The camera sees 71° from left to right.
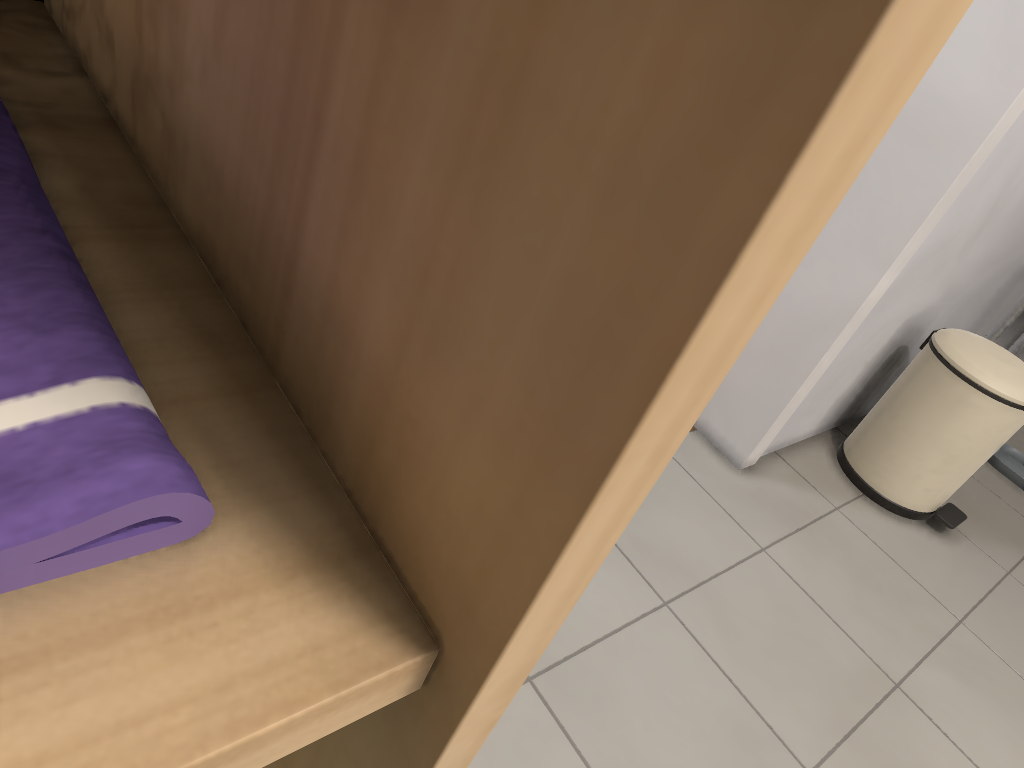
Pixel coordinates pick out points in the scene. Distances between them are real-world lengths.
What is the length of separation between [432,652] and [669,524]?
123.3 cm

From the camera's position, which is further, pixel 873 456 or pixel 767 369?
pixel 873 456

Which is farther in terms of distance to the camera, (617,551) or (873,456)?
(873,456)

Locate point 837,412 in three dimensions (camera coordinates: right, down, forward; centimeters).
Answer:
(79.5, 7.0, 174.6)

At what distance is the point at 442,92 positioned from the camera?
0.118m

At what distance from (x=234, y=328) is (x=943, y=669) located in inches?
57.41

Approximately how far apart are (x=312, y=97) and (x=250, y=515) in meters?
0.090

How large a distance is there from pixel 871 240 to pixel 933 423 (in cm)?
48.0

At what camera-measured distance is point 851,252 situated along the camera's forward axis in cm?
128.7

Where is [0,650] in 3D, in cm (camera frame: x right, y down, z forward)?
(-8.4, 4.4, 11.7)

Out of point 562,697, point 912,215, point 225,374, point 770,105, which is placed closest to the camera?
point 770,105

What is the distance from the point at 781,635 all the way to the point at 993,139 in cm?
86.5

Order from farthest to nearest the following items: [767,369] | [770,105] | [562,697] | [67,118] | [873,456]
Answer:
[873,456] → [767,369] → [562,697] → [67,118] → [770,105]

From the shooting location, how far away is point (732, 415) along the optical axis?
152.4cm

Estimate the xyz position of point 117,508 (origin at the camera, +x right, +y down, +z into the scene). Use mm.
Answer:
(-70, 22, 126)

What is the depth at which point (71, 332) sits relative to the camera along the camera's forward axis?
0.158 m

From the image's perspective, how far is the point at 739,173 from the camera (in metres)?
0.080

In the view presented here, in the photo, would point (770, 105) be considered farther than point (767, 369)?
No

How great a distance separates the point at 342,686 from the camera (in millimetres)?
132

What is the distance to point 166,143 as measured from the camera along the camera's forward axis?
229 millimetres

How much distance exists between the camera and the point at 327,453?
17.2cm

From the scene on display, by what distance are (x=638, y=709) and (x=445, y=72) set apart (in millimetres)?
1029

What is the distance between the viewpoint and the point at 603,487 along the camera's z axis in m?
0.105
